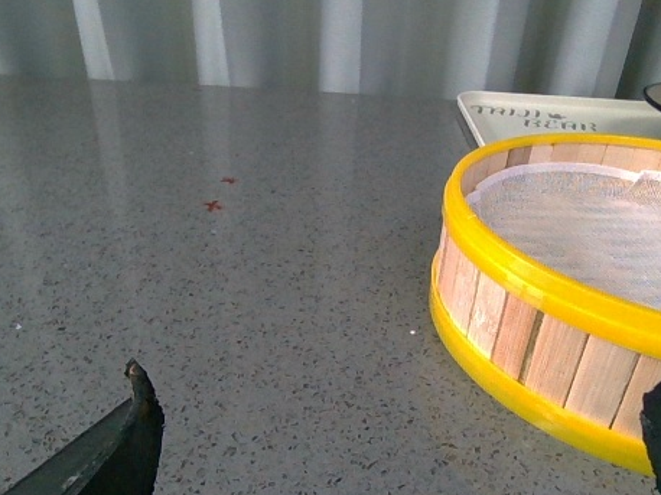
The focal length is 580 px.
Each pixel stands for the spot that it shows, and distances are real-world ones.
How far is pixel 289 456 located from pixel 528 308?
0.108 metres

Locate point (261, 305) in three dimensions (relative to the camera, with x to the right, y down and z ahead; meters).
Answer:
(-0.036, 0.031, 0.306)

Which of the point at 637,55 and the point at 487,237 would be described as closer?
the point at 487,237

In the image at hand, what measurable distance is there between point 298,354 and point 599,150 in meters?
0.241

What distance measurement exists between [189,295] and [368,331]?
0.327 ft

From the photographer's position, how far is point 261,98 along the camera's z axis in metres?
0.693

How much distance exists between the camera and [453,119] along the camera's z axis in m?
0.646

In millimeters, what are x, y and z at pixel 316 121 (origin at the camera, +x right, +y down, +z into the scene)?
(-14, -132, 619)

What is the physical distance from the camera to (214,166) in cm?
48.7

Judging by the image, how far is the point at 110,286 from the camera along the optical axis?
0.319 m

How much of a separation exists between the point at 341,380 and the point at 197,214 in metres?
0.195

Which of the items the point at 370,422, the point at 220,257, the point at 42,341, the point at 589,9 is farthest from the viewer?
the point at 589,9

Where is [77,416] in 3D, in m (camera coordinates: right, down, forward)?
(-0.103, 0.069, 0.232)

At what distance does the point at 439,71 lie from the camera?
732 mm

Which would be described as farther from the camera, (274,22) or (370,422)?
(274,22)

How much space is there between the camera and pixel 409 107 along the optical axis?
26.84 inches

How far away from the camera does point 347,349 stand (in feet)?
0.905

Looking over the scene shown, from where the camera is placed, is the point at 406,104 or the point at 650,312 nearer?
the point at 650,312

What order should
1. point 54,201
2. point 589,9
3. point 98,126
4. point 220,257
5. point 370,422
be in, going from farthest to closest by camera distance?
point 589,9, point 98,126, point 54,201, point 220,257, point 370,422

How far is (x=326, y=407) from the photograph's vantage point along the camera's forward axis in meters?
0.240

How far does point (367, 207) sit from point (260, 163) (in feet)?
0.390

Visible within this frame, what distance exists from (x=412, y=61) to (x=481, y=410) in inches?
22.53

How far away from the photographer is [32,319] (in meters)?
0.290
